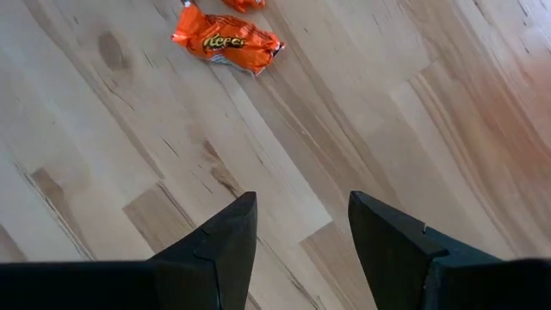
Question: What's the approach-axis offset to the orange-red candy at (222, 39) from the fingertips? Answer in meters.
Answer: About 0.109m.

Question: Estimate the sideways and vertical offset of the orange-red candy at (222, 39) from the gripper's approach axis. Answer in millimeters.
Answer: You'd move 51mm left and 63mm up.

